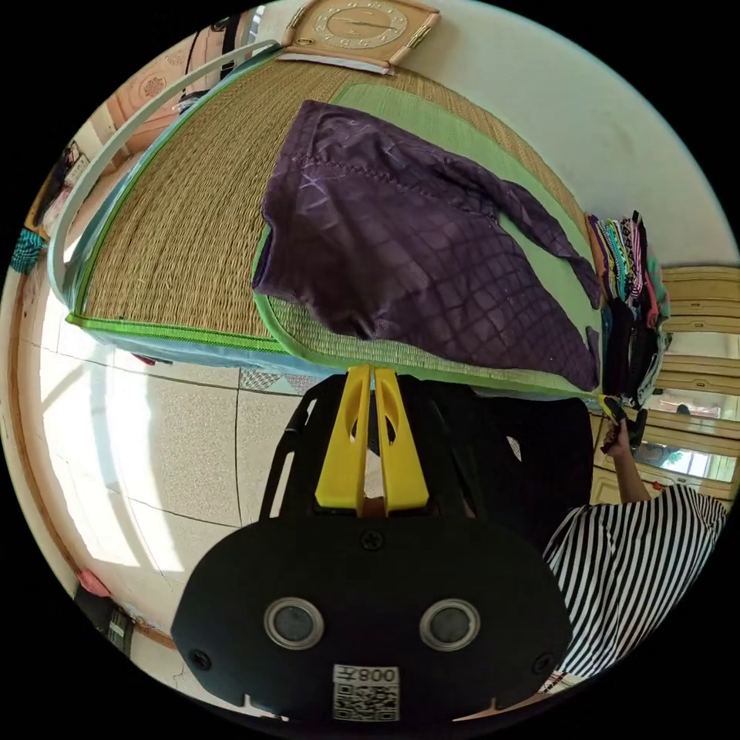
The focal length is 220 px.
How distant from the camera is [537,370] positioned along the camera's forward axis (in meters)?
0.384

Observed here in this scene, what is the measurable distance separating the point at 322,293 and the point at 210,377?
0.717 m

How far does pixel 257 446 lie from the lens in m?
0.745

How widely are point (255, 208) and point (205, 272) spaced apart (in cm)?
10.4

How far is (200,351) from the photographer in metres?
0.195

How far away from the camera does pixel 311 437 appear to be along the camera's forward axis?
0.262 ft

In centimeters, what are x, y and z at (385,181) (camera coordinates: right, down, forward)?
(1.6, -28.5, 24.0)

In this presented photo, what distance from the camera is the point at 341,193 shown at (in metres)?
0.220

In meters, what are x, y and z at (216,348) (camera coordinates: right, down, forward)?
(-0.173, -0.031, 0.199)

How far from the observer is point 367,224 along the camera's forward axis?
0.773 feet

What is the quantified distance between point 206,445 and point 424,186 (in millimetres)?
1015

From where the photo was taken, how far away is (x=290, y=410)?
2.586 feet

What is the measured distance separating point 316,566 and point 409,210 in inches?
14.22

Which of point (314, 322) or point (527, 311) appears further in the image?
point (527, 311)

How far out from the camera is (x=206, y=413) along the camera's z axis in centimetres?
66.6

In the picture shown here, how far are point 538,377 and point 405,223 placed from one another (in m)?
0.405

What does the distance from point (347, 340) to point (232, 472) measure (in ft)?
2.708

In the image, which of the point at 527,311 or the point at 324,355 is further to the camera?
the point at 527,311

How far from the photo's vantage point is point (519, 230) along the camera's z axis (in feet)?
1.211

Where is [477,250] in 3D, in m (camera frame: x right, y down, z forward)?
(0.171, -0.209, 0.303)

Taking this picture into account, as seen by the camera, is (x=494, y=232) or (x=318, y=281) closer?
(x=318, y=281)
